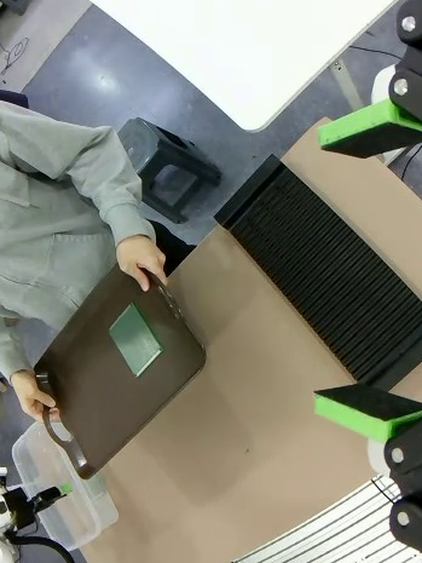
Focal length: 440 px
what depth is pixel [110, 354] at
81.9 centimetres.

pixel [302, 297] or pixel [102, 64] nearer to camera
Looks like pixel [302, 297].

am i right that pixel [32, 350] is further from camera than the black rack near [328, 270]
yes

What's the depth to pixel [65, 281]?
I'd estimate 88.3 centimetres.

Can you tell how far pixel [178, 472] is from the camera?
Maybe 89.8 centimetres.

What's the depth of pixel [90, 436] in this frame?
Pixel [90, 436] sits about 81.3 centimetres away.

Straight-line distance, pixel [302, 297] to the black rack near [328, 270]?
Somewhere around 6.8 centimetres.

